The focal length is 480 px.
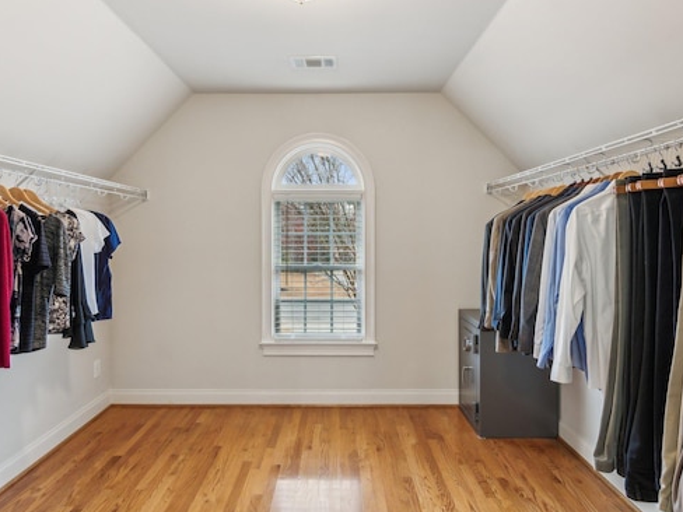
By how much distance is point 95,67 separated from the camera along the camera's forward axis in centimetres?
255

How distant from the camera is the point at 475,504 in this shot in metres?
2.54

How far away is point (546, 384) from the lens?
342cm

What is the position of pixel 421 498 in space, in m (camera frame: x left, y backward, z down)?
(-0.41, -2.56, 1.24)

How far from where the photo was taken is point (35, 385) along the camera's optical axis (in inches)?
113

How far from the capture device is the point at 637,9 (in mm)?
1888

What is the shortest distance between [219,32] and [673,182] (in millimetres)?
2307

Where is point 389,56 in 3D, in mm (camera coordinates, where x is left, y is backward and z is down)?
(-307, -3108, -1287)

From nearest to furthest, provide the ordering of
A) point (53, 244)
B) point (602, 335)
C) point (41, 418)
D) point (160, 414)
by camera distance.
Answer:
point (602, 335)
point (53, 244)
point (41, 418)
point (160, 414)

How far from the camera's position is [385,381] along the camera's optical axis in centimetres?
396

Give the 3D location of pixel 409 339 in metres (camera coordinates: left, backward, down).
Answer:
(-0.53, -3.95, 0.66)

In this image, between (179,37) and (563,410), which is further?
(563,410)

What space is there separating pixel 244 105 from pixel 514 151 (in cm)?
213

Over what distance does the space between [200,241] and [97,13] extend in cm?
191

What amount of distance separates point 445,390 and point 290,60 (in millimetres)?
2763

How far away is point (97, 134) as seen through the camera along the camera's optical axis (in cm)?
310

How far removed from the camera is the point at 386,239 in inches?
154

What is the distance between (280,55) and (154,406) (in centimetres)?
285

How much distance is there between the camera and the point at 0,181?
2.60 metres

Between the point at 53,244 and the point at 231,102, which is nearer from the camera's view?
the point at 53,244

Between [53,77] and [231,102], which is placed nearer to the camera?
[53,77]

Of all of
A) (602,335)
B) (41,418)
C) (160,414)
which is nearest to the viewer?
(602,335)

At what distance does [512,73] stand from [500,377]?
1.94 meters
